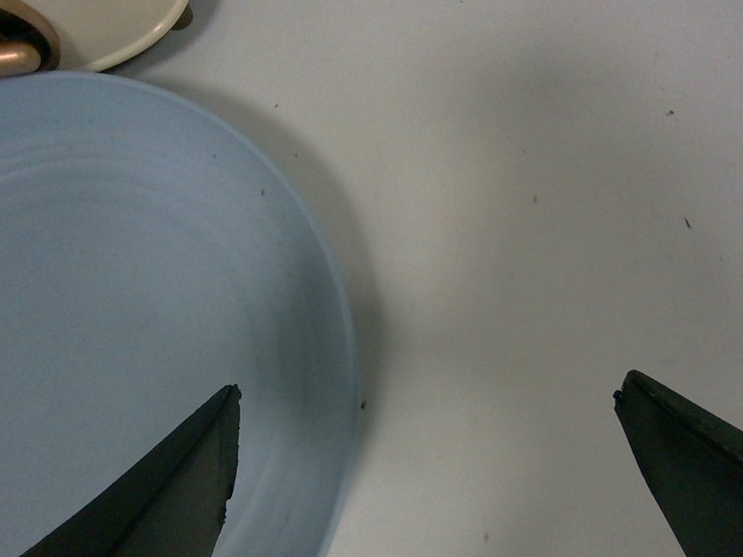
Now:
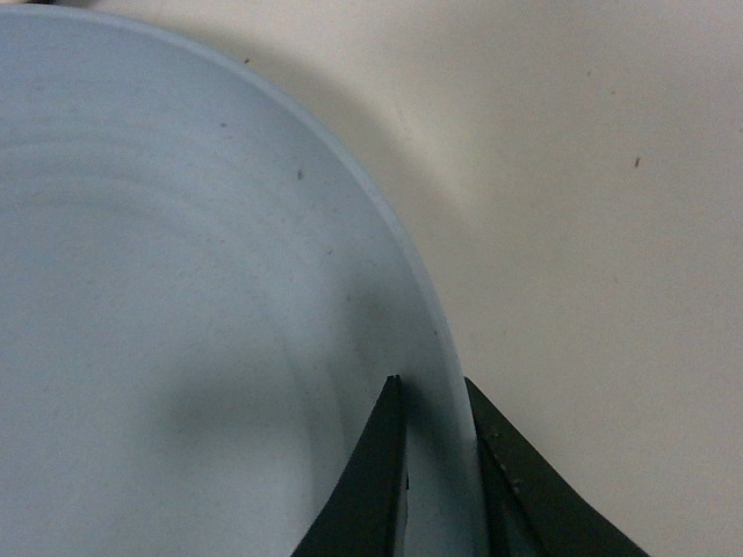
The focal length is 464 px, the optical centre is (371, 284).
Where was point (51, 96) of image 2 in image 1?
[158, 134]
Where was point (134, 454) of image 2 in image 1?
[188, 373]
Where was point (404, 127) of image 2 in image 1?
[390, 174]
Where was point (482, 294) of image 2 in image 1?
[431, 289]
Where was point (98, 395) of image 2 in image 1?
[168, 332]
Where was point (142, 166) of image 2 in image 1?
[212, 184]
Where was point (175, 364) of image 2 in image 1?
[222, 316]
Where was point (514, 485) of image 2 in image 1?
on the gripper
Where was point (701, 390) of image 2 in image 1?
[571, 365]
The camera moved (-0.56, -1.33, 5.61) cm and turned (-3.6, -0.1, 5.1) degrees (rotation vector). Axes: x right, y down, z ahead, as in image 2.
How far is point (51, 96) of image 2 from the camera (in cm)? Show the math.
In image 1: (158, 134)
Lens distortion: small
Corrected for the turn = (158, 134) rotated by (3.6, 0.1, -5.1) degrees = (140, 121)
Parallax in x = 140 - 51 = 89 px
Pixels from centre = 140 - 371 = -231 px
Depth = (focal length * move right - pixels from centre * move ahead) / parallax = (464 * (-0.56) - (-231) * 5.61) / 89 = (-259.84 - (-1295.91)) / 89 = 1036.07 / 89 = 11.6 cm
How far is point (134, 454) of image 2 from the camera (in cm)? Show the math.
In image 1: (188, 373)
Lens distortion: small
Corrected for the turn = (188, 373) rotated by (3.6, 0.1, -5.1) degrees = (198, 359)
Parallax in y = 359 - 454 = -95 px
Pixels from centre = 359 - 284 = 75 px
Depth = (focal length * move down - pixels from centre * move ahead) / parallax = (464 * (-1.33) - 75 * 5.61) / (-95) = (-617.12 - 420.75) / (-95) = -1037.87 / (-95) = 10.9 cm
